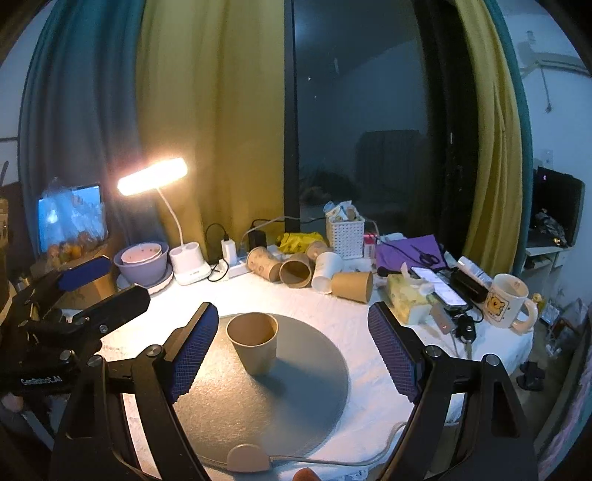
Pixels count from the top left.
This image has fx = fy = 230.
ok so point 410,80 and point 346,202, which one is further away from the camera in this shot -> point 410,80
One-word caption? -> Tabletop
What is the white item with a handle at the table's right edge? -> A mug
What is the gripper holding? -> The gripper isn't holding anything.
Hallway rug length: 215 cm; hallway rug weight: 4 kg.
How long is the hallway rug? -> The hallway rug is 215 cm long.
Determine the distance from the mat seen at 266,392 to the lit desk lamp seen at 153,181. Use mm. Number only. -> 432
Estimate how far from the lens the mat seen at 266,392 is. Use mm. Number only. -> 271
